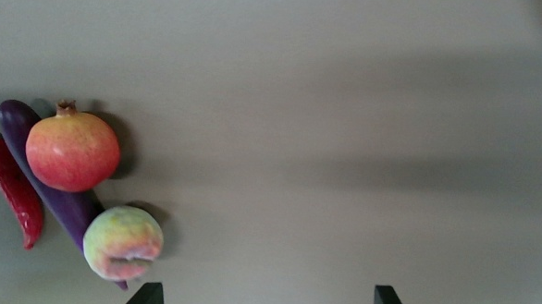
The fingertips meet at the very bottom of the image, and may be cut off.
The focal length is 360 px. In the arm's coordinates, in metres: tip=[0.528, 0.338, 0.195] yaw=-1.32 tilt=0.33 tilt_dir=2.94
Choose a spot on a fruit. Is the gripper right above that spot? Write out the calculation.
Fruit: pixel (72, 147)
Where the gripper would land: (312, 141)
Error right in the image ~ -0.210 m
Error up in the image ~ 0.009 m
Image right, in the arm's axes = (cos(yaw), sin(yaw)) = (cos(-1.32), sin(-1.32)) = (0.248, -0.969)
Image up, in the arm's axes = (-sin(yaw), cos(yaw)) = (0.969, 0.248)
Move = error right * image right + error up * image up = -0.210 * (0.248, -0.969) + 0.009 * (0.969, 0.248) = (-0.043, 0.206) m
Target = tip + move = (0.528, 0.338) + (-0.043, 0.206) = (0.485, 0.544) m
Distance to move = sqrt((-0.043)**2 + 0.206**2) = 0.210 m
Lined up (within 0.02 m)? 0.210 >= 0.02, so no
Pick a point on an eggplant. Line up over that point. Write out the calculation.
Eggplant: pixel (74, 210)
Where the gripper would land: (312, 141)
Error right in the image ~ -0.260 m
Error up in the image ~ -0.080 m
Image right, in the arm's axes = (cos(yaw), sin(yaw)) = (cos(-1.32), sin(-1.32)) = (0.248, -0.969)
Image up, in the arm's axes = (-sin(yaw), cos(yaw)) = (0.969, 0.248)
Move = error right * image right + error up * image up = -0.260 * (0.248, -0.969) + (-0.080) * (0.969, 0.248) = (-0.142, 0.232) m
Target = tip + move = (0.528, 0.338) + (-0.142, 0.232) = (0.386, 0.570) m
Distance to move = sqrt((-0.142)**2 + 0.232**2) = 0.272 m
Already lined up (within 0.02 m)? 0.272 >= 0.02, so no
